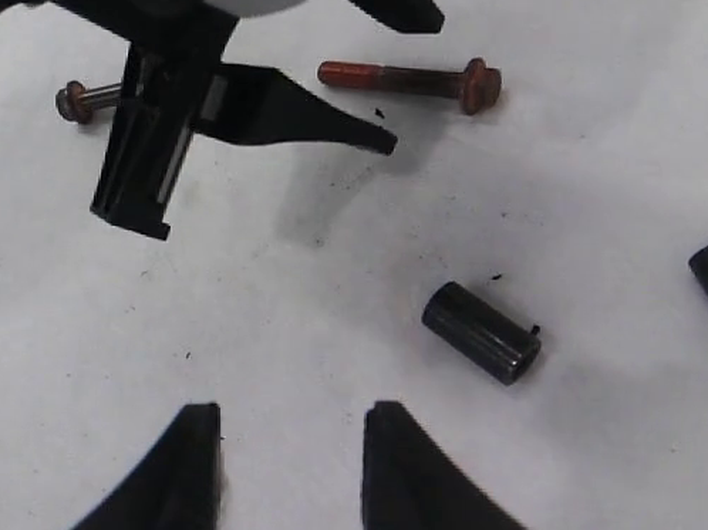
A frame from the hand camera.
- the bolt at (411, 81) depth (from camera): 26.1 cm
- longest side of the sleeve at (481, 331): 3.6 cm
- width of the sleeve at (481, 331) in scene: 1.7 cm
